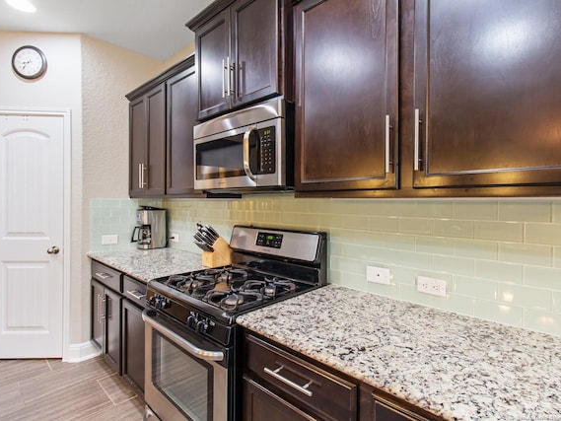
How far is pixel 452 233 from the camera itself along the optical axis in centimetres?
130

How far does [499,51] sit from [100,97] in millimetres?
3046

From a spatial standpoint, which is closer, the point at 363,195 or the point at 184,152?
the point at 363,195

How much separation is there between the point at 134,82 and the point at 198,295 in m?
2.49

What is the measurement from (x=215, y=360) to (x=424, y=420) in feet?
2.63

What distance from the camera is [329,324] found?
1174 millimetres

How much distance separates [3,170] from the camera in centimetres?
268

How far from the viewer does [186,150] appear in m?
2.27

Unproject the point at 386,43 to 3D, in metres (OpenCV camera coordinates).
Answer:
(0.38, -0.59, 1.12)

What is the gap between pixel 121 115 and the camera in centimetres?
302

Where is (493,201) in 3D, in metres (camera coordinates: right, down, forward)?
(0.81, -0.03, 1.19)

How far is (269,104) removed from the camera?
1.49 meters

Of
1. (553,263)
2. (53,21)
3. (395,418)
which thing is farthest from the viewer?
(53,21)

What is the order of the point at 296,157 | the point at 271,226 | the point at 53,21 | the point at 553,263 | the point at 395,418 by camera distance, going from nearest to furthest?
the point at 395,418
the point at 553,263
the point at 296,157
the point at 271,226
the point at 53,21

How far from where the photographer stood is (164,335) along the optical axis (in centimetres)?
162

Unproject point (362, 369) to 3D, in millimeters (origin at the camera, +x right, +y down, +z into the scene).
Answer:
(227, 440, 877)

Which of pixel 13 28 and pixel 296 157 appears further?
pixel 13 28

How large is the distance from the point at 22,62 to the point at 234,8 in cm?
216

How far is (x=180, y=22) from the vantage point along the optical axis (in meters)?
2.52

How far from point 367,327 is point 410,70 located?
0.91 metres

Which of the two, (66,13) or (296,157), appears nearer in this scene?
(296,157)

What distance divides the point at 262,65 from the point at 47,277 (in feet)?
8.58

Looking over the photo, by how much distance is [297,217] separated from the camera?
190 cm
